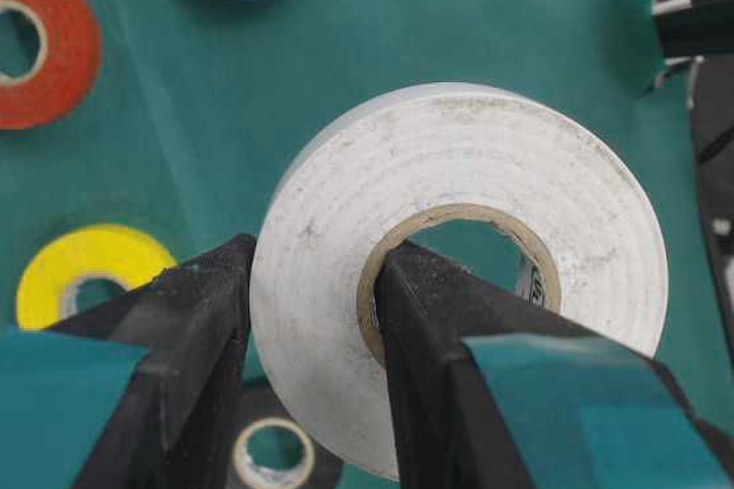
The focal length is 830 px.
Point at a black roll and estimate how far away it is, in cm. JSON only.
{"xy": [320, 487], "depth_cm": 40.4}
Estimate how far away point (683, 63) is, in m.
0.381
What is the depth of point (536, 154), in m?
0.136
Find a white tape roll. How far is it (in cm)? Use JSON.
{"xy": [446, 149], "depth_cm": 13.7}
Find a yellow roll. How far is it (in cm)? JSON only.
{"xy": [69, 273], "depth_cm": 38.1}
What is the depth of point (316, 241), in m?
0.145
